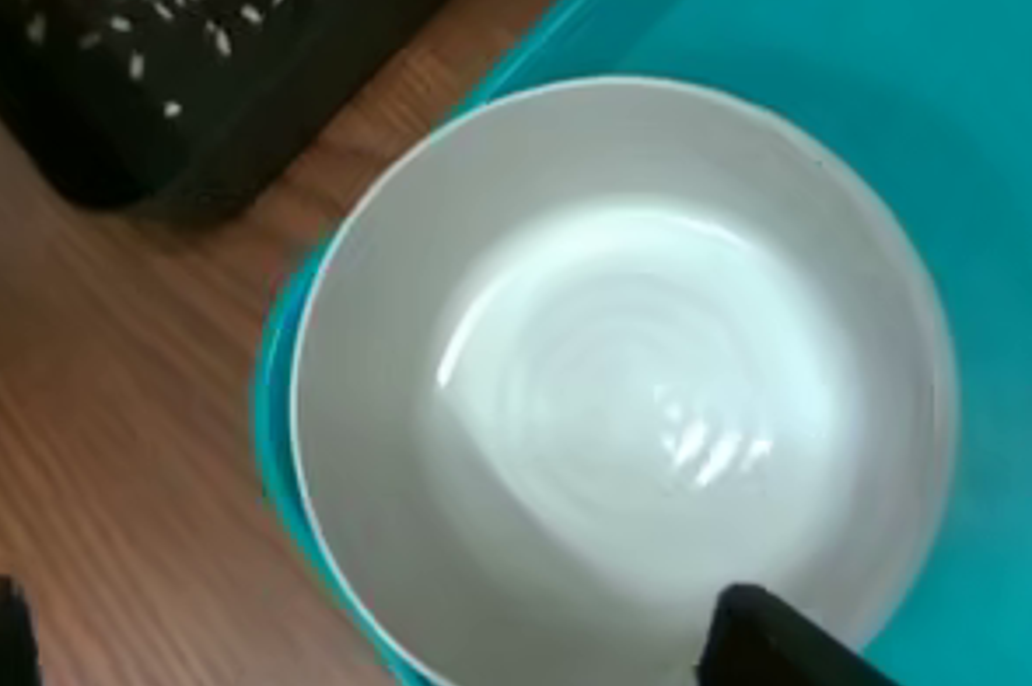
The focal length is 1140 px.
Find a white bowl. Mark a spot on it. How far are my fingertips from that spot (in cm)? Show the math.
Where the fingertips would meet: at (362, 642), depth ≈ 9.5 cm
White bowl: at (620, 407), depth ≈ 25.1 cm
Forward = object depth − fingertip depth = 25.1 − 9.5 = 15.6 cm
Right of the fingertips ≈ 5.7 cm
Down from the fingertips ≈ 0.5 cm
Total distance = √(forward² + right² + down²) = √(15.6² + 5.7² + 0.5²) = 16.6 cm
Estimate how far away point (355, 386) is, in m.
0.241
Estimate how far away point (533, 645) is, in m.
0.224
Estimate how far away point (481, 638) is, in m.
0.221
